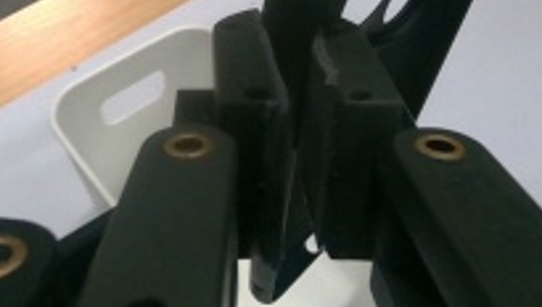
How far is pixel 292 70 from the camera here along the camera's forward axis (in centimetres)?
11.1

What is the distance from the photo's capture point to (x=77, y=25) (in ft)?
1.47

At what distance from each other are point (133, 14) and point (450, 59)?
249 millimetres

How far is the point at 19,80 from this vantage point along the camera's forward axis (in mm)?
415

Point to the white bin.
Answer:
(120, 91)

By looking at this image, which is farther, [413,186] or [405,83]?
[405,83]

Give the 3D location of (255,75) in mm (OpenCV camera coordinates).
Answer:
(-3, -13, 93)

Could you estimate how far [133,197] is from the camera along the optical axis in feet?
0.23

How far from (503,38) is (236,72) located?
1.267 feet

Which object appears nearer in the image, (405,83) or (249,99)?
(249,99)

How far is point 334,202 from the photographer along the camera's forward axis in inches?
3.66

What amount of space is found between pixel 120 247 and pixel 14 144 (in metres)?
0.33

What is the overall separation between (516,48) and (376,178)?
1.257 ft

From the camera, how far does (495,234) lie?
6.6cm

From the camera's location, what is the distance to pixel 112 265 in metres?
0.06

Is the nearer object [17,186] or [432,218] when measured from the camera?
[432,218]

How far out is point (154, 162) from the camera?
7.8 cm

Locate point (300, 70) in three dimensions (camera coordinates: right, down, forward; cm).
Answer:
(0.5, -1.6, 11.0)
